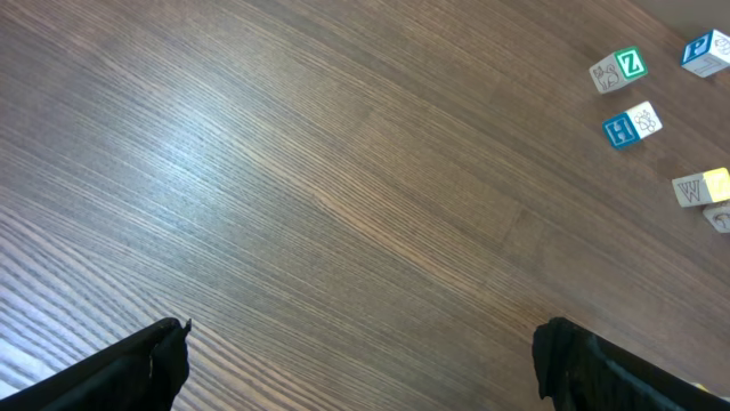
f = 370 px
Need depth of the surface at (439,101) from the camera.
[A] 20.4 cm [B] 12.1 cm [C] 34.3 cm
C
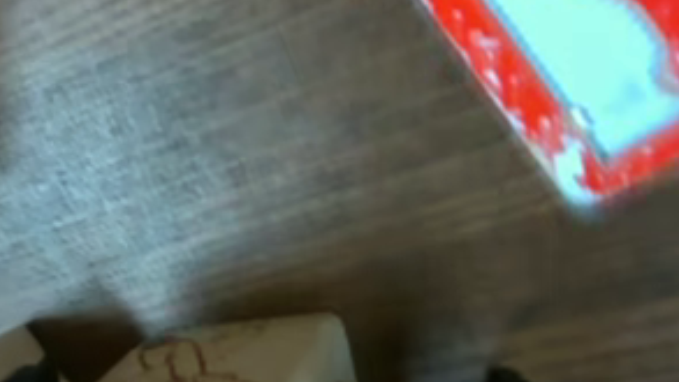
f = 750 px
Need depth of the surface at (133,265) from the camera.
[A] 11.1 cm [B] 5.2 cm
A
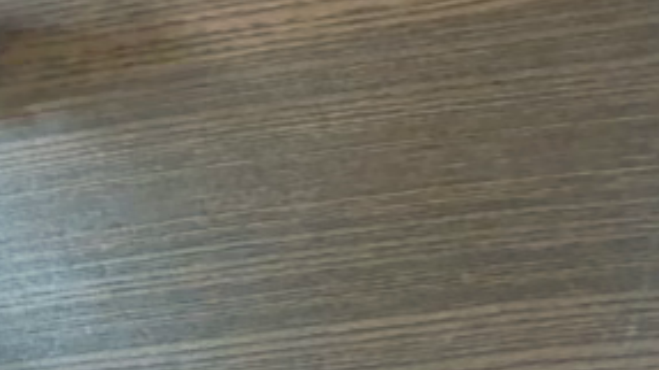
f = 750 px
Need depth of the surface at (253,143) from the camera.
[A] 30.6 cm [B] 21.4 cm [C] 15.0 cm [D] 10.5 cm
B
